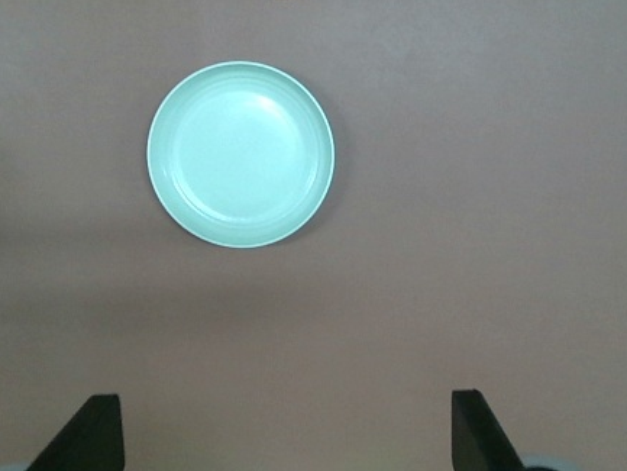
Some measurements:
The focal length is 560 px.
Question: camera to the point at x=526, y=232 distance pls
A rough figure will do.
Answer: 64 centimeters

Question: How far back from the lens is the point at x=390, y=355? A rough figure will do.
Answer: 67 centimeters

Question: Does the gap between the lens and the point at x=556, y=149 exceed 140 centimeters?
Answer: no

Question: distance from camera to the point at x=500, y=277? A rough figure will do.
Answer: 65 centimeters

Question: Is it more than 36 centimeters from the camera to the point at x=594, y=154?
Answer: yes

